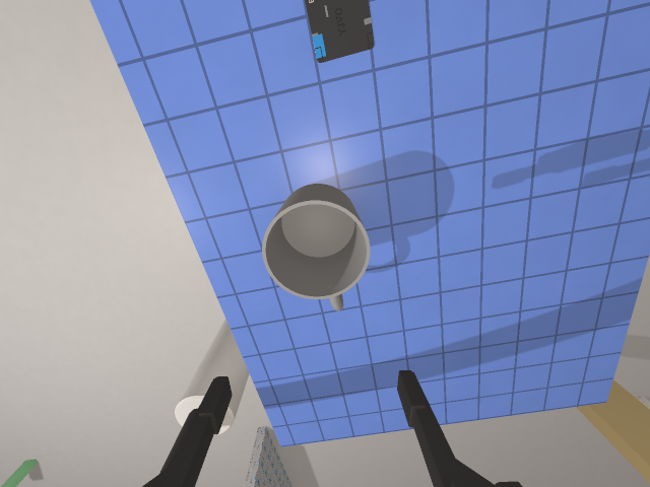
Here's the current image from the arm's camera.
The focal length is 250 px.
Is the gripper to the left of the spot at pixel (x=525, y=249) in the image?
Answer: Yes
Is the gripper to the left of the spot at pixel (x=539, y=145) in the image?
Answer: Yes
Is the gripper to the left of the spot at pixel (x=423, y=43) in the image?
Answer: Yes
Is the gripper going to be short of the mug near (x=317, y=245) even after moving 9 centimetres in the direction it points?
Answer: Yes
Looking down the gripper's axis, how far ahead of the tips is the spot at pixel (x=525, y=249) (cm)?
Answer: 18.9 centimetres
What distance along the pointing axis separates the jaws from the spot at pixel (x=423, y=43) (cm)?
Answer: 18.9 centimetres
